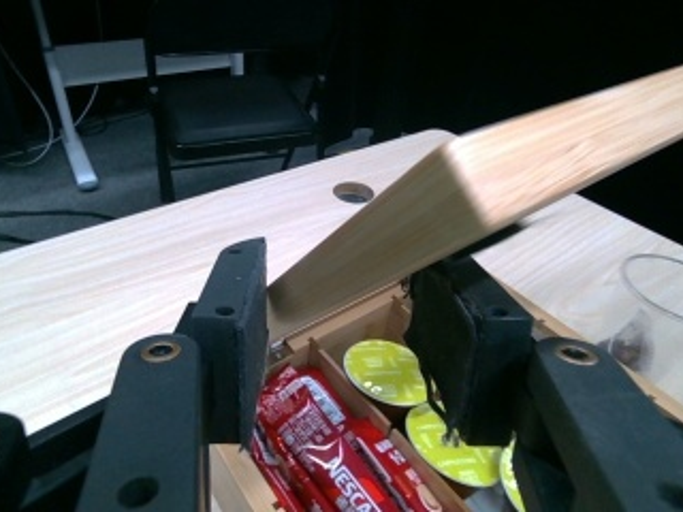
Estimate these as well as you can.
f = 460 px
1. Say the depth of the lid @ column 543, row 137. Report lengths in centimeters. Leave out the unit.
6.3
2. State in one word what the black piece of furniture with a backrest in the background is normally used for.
Sitting
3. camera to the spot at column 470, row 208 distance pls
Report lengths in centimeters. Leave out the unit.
5.8
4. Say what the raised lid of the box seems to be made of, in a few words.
Light-coloured wood
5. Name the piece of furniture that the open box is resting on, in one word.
Table
